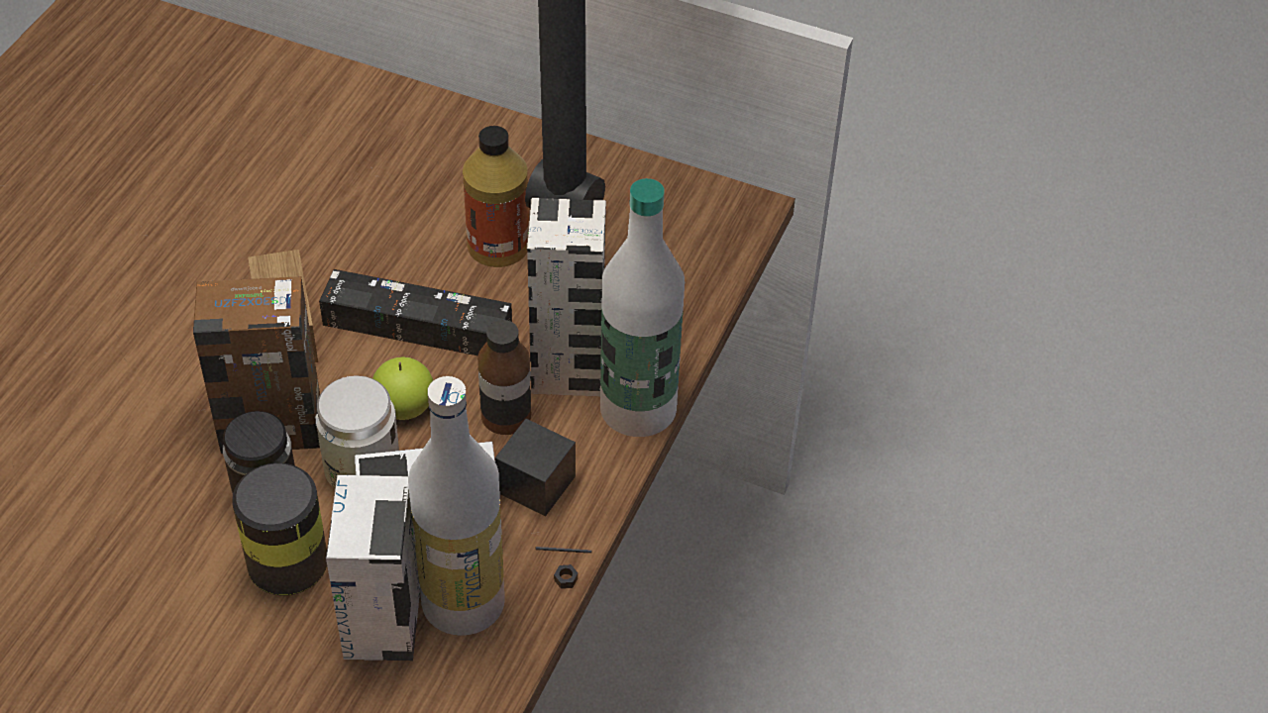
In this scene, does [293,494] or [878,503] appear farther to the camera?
[878,503]

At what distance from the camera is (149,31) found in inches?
88.71

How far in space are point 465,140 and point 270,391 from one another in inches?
18.71

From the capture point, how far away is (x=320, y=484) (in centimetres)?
183.2

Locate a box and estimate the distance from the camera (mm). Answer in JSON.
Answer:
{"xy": [566, 295], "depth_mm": 1797}

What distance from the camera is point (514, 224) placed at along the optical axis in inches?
78.00

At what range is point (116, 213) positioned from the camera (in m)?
2.06

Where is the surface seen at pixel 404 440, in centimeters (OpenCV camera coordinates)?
(-22.4, 8.2, 186.9)

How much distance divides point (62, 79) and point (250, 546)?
76.2 cm

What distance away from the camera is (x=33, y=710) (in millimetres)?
1667

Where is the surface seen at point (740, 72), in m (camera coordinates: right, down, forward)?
(0.119, -0.317, 2.138)

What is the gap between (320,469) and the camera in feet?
6.05

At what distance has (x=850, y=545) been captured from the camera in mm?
2614

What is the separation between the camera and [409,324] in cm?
192.7

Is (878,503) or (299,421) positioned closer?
(299,421)

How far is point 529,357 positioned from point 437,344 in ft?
0.50

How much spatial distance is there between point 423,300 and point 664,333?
0.29 meters

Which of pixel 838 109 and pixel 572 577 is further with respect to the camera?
pixel 838 109
